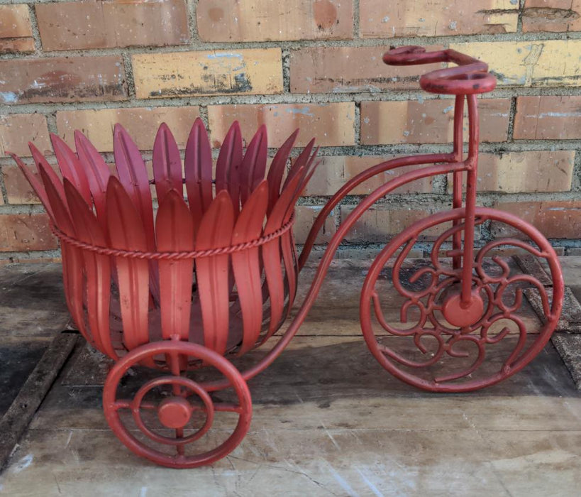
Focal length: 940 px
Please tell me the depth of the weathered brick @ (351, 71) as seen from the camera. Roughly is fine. 143 centimetres.
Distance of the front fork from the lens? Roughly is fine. 111 centimetres.
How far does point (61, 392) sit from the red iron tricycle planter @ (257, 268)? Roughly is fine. 31 centimetres.
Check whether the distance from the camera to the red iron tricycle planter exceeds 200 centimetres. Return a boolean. False
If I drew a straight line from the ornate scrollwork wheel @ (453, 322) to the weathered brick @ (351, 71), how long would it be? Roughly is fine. 46 centimetres.
